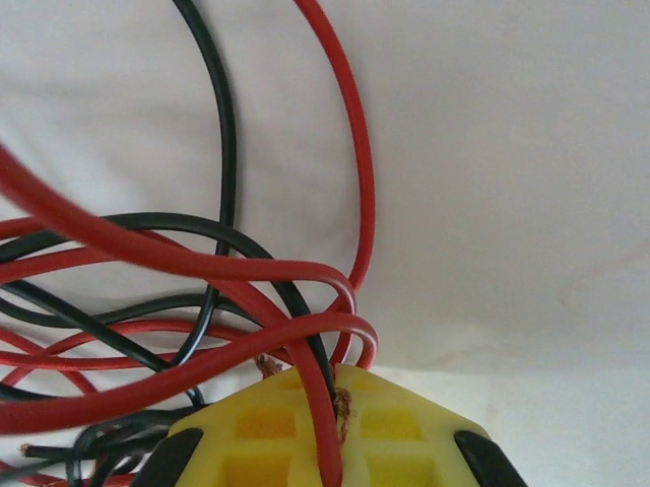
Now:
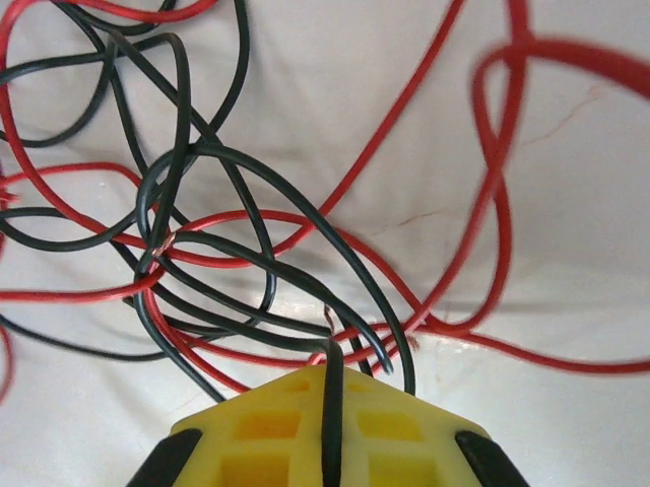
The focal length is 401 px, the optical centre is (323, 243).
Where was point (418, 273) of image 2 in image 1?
hidden
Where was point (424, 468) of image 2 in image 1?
on the gripper
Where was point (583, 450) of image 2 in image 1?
out of view
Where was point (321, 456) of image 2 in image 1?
on the gripper
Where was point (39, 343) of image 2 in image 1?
out of view
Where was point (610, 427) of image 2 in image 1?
out of view
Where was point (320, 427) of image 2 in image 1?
on the gripper
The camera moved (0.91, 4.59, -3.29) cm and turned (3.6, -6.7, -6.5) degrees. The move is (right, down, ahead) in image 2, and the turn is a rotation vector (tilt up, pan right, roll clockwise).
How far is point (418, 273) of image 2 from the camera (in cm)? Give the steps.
Match in image 1: hidden, so can't triangulate
Estimated depth: about 12.9 cm
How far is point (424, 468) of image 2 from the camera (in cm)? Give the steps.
Match in image 1: it moves with the camera, so can't triangulate
Estimated depth: about 5.9 cm
